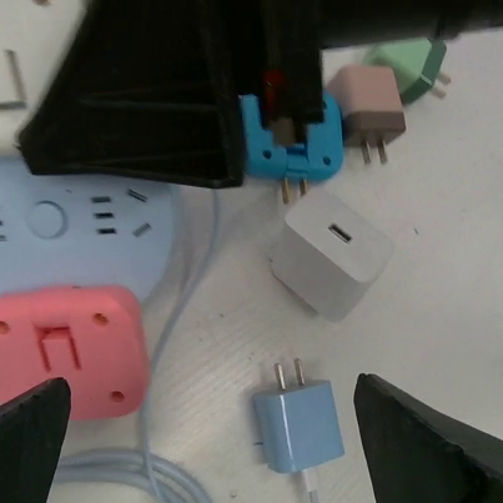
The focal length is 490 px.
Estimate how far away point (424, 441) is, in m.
0.096
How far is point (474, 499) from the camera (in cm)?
7.6
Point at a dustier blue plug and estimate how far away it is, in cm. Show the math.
Location: (296, 426)
Opposite edges: (286, 378), (306, 470)
Apparent size = sqrt((306 - 286)^2 + (470 - 378)^2) = 94 px
Real size: about 5.4 cm
Depth = focal length * real size / apparent size = 490 * 5.4 / 94 = 28.1 cm
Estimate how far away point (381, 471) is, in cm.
12.4
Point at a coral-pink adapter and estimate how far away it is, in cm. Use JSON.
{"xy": [58, 348], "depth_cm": 19.6}
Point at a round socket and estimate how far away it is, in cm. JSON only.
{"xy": [45, 225], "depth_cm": 19.0}
